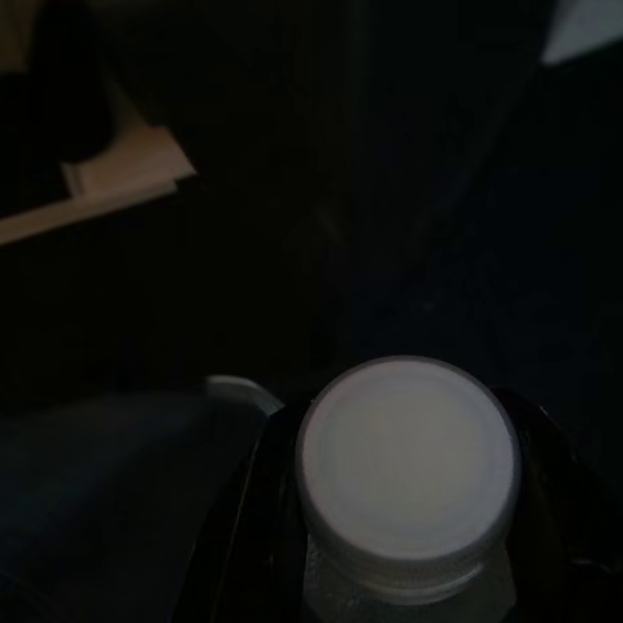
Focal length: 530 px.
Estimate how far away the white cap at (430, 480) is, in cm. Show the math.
Real size ≈ 3.0 cm
Endpoints: (299, 480), (518, 480)
Apparent size = 518 - 299 = 219 px
Depth = focal length · real size / apparent size = 530 · 3.0 / 219 = 7.3 cm
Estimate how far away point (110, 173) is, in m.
0.661
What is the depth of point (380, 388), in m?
0.080
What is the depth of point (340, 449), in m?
0.075
